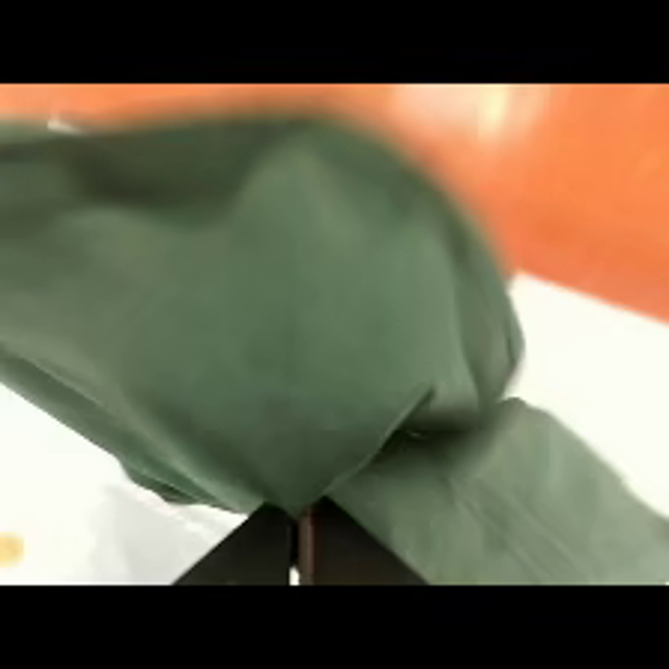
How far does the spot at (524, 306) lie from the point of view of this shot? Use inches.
27.6 inches.

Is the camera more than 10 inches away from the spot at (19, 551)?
Yep.

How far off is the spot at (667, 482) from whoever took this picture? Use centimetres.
61.7 centimetres.

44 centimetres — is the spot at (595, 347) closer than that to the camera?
Nope.

